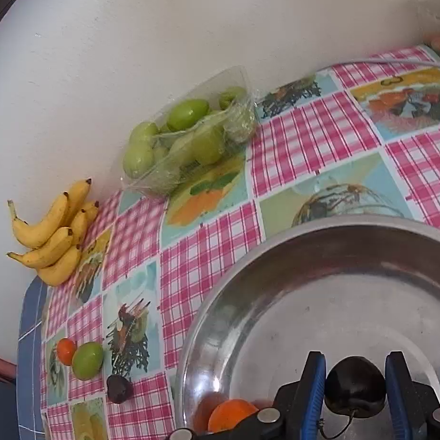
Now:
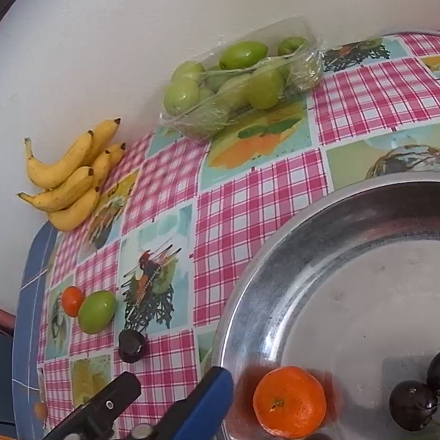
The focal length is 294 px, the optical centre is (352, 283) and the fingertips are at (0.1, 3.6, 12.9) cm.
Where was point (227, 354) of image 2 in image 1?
[186, 392]
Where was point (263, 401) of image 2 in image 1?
[213, 430]
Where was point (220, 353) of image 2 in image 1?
[180, 391]
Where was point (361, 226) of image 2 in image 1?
[285, 273]
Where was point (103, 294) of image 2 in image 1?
[91, 345]
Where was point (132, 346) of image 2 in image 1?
[117, 389]
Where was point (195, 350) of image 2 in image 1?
[168, 389]
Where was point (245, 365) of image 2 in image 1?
[202, 400]
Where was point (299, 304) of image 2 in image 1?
[239, 346]
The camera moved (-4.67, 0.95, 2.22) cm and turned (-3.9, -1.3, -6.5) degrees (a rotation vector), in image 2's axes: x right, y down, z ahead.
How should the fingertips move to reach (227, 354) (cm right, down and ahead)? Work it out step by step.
Match in image 1: (186, 392)
Lens distortion: too large to triangulate
Estimated depth ≈ 15.5 cm
Right of the camera ≈ -7.2 cm
Down from the camera ≈ 4.1 cm
Offset = (right, down, depth) − fingertips = (-7.2, 4.1, 15.5) − (0.1, 3.6, 12.9) = (-7.3, 0.5, 2.6) cm
Would the fingertips close on that exact spot? no
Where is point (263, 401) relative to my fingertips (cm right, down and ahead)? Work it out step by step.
Match in image 1: (213, 430)
Lens distortion: too large to triangulate
Estimated depth ≈ 13.9 cm
Right of the camera ≈ -4.6 cm
Down from the camera ≈ 6.2 cm
Offset = (right, down, depth) − fingertips = (-4.6, 6.2, 13.9) − (0.1, 3.6, 12.9) = (-4.7, 2.6, 1.0) cm
Would the fingertips close on that exact spot? no
